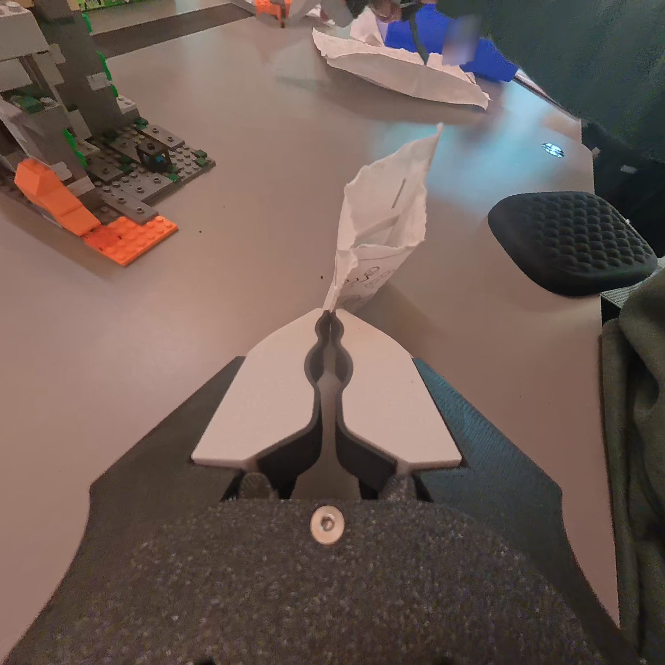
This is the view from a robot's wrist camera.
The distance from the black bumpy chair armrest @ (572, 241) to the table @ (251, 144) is 33 centimeters.
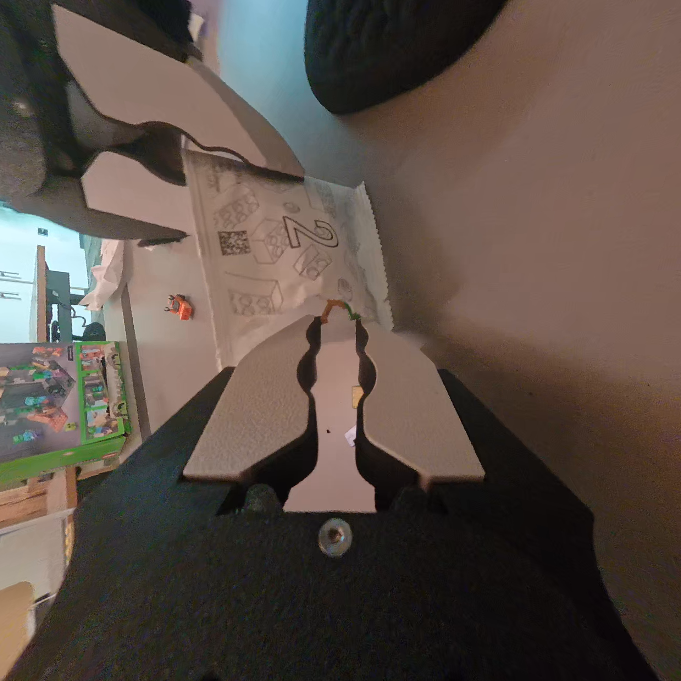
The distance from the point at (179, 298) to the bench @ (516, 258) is 33 centimeters.
